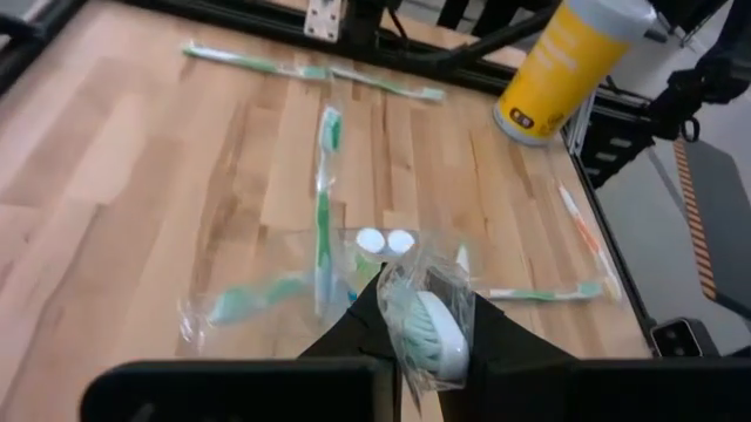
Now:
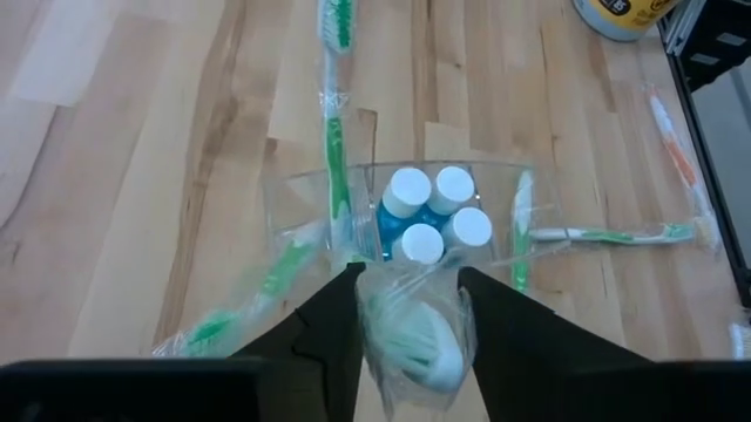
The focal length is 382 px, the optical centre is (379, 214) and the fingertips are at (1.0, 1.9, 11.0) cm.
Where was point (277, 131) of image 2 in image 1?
[267, 219]
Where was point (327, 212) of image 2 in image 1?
[314, 261]
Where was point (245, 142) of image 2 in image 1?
[243, 228]
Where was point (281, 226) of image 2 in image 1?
[275, 274]
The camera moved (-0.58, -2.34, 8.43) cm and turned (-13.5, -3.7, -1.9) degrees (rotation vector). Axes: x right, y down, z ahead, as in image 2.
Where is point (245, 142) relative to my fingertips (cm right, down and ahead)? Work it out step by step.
In image 1: (243, 228)
Lens distortion: small
Corrected for the turn = (243, 228) rotated by (13.5, 3.7, 1.9) degrees = (269, 133)
Parallax in x = 269 − 245 = 24 px
Pixels from centre = 269 − 379 = -110 px
Depth = (focal length × move right − pixels from centre × move ahead) ÷ parallax = (382 × (-0.58) − (-110) × 8.43) ÷ 24 = (-221.56 − (-927.3)) ÷ 24 = 705.74 ÷ 24 = 29.4 cm
Right of the camera = (x − centre x) × depth ÷ focal length = (245 − 379) × 29.4 ÷ 382 = -10.3 cm
Down from the camera = (y − centre y) × depth ÷ focal length = (142 − 214) × 29.4 ÷ 382 = -5.5 cm
From the fingertips = (right, down, depth) − fingertips = (-10.3, -5.5, 29.4) − (1.0, 1.9, 11.0) = (-11.3, -7.4, 18.4) cm
Between the fingers? no
